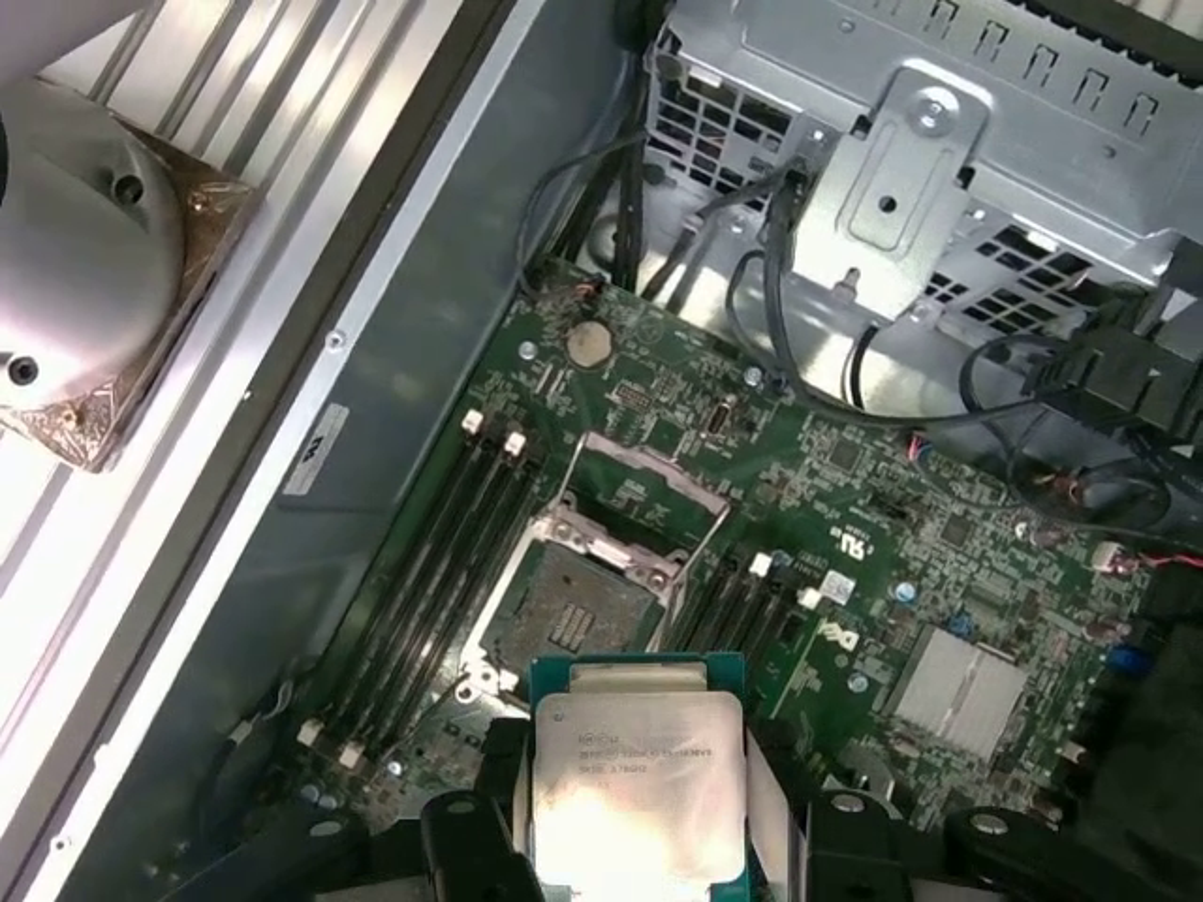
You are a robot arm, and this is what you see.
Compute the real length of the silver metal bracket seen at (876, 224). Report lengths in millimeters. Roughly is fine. 81
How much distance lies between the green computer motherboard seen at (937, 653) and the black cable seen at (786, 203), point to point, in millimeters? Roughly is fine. 195
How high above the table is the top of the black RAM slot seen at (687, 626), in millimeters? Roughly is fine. 24
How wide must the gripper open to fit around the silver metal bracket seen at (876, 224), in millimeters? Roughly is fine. 47
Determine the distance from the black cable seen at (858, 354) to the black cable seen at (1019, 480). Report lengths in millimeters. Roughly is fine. 90
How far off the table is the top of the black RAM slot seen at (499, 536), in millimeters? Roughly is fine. 25
